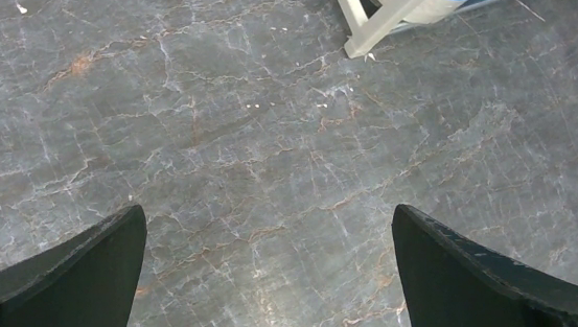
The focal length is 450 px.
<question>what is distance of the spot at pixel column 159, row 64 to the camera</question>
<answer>34.4 centimetres</answer>
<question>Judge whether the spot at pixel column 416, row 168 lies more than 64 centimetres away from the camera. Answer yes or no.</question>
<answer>No</answer>
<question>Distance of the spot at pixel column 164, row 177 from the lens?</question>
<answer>32.6 centimetres</answer>
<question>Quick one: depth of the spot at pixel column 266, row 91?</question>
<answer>37.1 centimetres</answer>
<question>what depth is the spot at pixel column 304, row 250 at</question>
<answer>35.1 centimetres</answer>
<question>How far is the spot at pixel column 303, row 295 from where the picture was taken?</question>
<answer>34.2 centimetres</answer>
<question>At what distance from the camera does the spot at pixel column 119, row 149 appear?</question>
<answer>31.9 centimetres</answer>
